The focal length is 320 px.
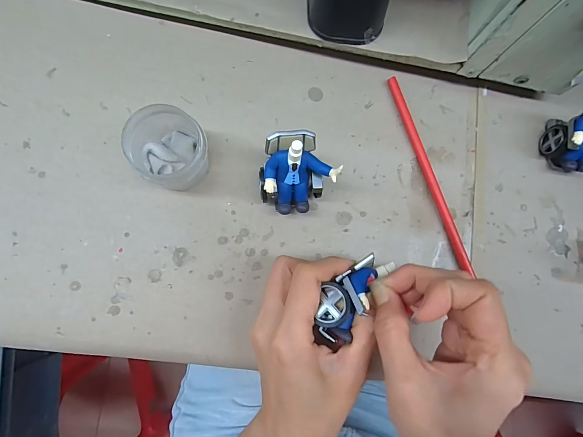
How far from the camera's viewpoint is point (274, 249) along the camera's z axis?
255mm

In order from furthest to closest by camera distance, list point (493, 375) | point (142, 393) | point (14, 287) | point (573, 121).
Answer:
point (142, 393), point (573, 121), point (14, 287), point (493, 375)

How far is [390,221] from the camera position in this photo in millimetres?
265

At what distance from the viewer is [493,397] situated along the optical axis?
0.145 meters

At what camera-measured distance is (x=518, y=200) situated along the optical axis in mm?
280

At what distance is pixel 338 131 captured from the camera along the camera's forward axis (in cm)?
27.3

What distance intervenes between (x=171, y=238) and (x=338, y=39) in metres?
0.208

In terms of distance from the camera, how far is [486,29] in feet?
0.766

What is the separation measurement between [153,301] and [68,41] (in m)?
0.225

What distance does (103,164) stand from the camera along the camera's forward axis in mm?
254

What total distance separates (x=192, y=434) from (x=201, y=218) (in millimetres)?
266

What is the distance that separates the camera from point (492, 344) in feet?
0.495

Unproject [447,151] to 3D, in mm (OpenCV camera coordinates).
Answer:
(136, -58, 277)

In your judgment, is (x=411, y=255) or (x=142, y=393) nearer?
(x=411, y=255)

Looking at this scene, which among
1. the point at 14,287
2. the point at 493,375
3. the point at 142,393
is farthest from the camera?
the point at 142,393

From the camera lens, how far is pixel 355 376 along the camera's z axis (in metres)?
0.194

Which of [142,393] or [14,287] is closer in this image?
[14,287]

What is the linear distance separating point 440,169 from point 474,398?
0.599 ft

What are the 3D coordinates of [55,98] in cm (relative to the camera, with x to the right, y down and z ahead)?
(-19.0, -9.7, 25.6)

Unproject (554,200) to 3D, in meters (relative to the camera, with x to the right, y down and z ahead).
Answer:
(0.232, -0.016, 0.281)

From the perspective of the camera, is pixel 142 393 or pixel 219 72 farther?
pixel 142 393

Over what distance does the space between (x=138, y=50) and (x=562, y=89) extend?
0.362m

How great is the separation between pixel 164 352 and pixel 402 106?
275mm
